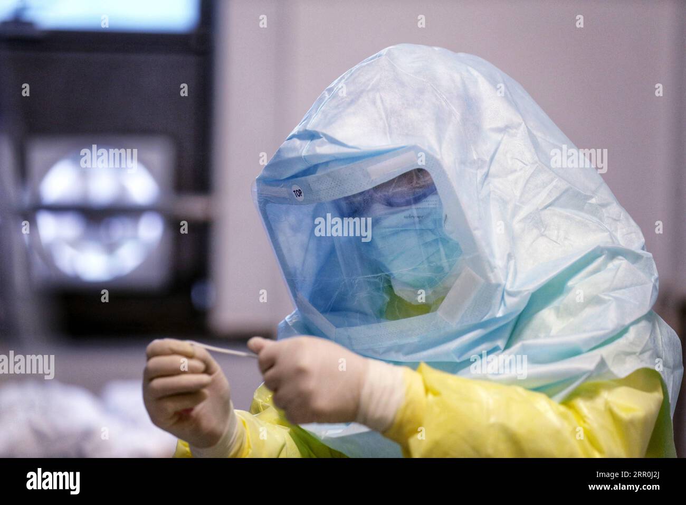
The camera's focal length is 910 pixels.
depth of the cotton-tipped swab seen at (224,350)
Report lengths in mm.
973 mm
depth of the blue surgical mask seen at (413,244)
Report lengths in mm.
1107 mm
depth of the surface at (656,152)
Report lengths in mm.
1423 mm
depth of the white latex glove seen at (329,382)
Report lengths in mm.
918 mm
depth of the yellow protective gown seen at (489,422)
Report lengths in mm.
914 mm
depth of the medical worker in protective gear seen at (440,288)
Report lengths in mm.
1097 mm
